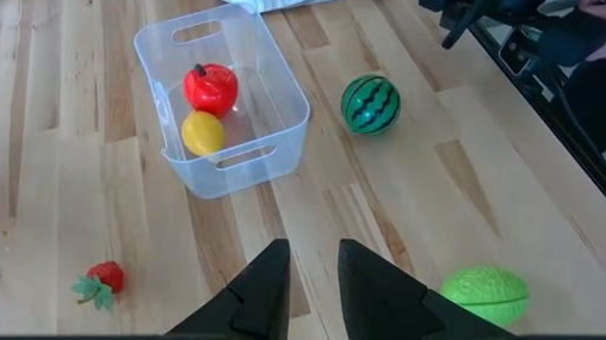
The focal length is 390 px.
Can you see if the striped green watermelon is left of the fingertips?
no

Can you see if the strawberry at <100, 284> is left of the fingertips?
yes

Can you see if the red pepper is left of the fingertips?
yes

Can you see if the yellow lemon is left of the fingertips?
yes

camera to the striped green watermelon distance pls
[inches]
15.6 in

Distance from the jaw tips to the strawberry at <100, 284> along the approach axis (inches)?
7.4 in

